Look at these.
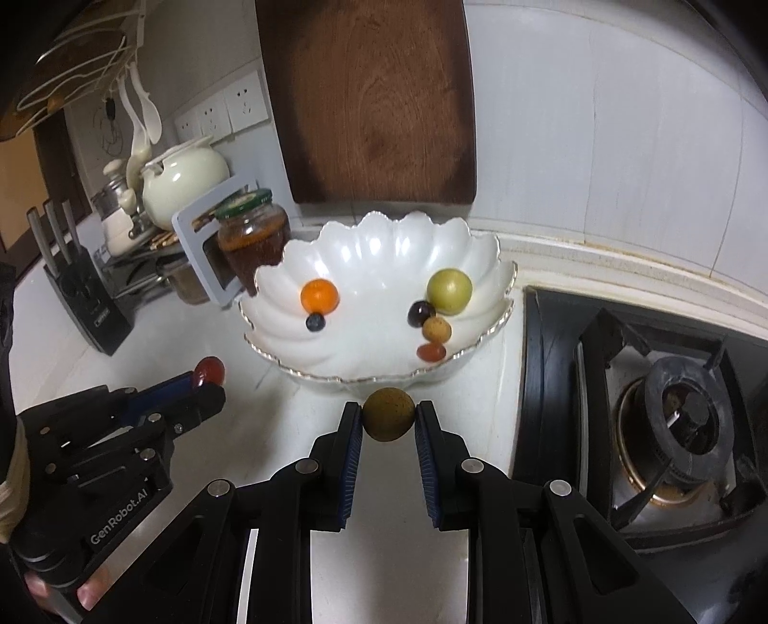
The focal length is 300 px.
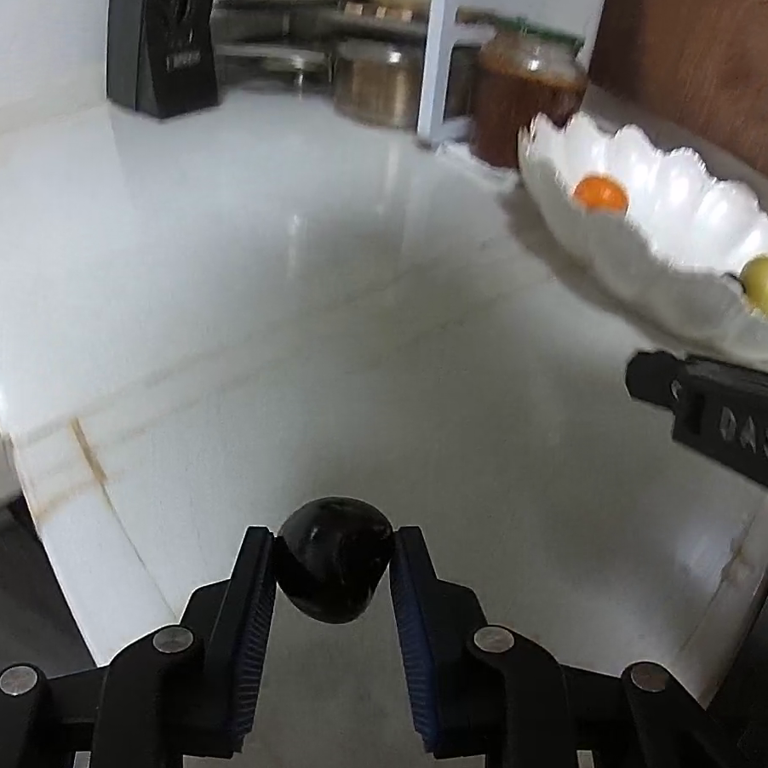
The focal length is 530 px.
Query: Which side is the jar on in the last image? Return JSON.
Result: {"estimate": "right"}
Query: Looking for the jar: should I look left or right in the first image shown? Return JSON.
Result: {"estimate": "left"}
